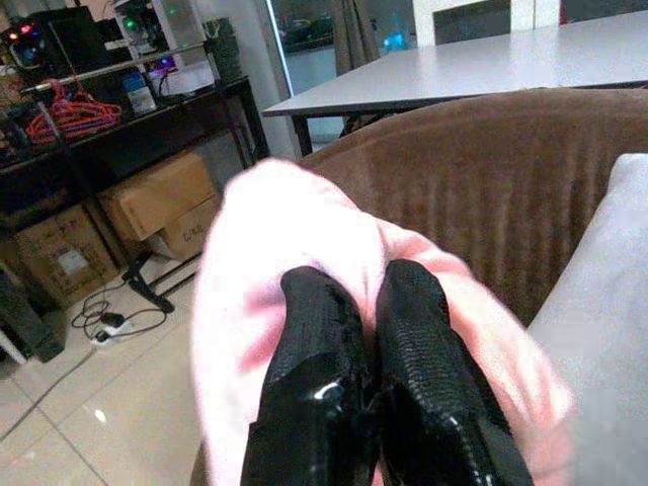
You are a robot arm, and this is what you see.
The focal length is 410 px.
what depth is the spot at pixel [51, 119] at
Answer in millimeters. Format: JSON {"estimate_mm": 1347}
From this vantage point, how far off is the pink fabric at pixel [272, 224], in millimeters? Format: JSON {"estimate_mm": 122}
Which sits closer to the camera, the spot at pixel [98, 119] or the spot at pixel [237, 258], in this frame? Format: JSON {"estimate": "spot at pixel [237, 258]"}
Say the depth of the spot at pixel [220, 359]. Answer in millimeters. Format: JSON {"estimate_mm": 112}
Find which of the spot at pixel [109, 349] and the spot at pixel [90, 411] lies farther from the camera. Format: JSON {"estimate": "spot at pixel [109, 349]"}
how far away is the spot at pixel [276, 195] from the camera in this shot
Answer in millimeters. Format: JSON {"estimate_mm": 140}
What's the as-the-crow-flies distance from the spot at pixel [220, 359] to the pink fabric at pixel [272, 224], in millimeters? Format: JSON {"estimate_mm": 41}
